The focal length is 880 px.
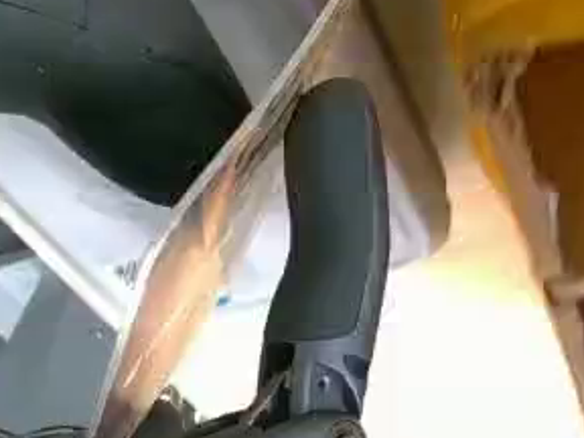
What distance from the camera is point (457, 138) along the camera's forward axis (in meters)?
0.220

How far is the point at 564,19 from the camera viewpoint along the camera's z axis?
11.7 centimetres

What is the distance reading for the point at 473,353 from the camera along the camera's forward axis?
0.296 metres

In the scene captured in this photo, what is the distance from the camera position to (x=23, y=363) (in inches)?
53.53

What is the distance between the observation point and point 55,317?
1422mm

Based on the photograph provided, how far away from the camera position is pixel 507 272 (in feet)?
0.859

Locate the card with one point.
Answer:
[234,187]

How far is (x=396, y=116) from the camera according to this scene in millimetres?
180

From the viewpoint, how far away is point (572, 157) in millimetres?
136
